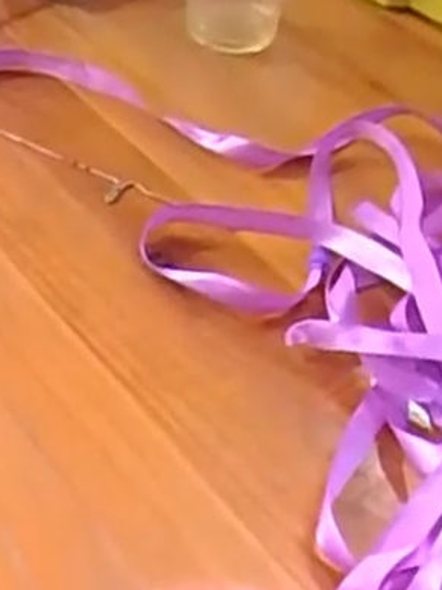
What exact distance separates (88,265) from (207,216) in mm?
51

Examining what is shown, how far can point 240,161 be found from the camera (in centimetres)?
43.4

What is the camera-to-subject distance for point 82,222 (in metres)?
0.390

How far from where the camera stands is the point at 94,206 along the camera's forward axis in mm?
399

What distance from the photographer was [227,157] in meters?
0.433

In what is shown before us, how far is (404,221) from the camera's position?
15.41 inches

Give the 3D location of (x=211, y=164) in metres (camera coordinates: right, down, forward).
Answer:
(-0.004, -0.054, 0.432)

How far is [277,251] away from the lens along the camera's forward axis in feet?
1.291

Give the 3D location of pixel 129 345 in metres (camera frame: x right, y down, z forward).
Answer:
(-0.031, 0.017, 0.347)

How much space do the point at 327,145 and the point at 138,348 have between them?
14.9 centimetres

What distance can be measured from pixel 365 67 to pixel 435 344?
9.42 inches

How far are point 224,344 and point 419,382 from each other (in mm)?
66

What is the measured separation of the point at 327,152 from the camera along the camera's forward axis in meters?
0.443

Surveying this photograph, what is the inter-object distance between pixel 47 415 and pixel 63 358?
0.077 feet

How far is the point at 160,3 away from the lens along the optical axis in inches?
21.02

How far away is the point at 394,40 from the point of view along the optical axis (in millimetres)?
543

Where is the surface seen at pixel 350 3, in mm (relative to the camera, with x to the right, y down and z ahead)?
(67, -151, 540)
